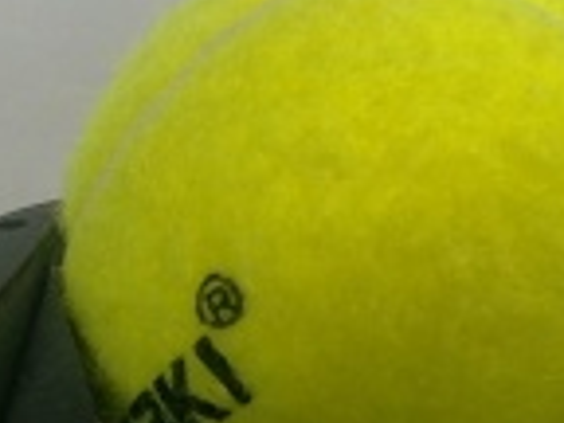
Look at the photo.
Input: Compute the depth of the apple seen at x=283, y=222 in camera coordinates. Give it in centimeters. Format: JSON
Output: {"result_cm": null}
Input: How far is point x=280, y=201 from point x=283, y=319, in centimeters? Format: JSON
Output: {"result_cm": 1.1}
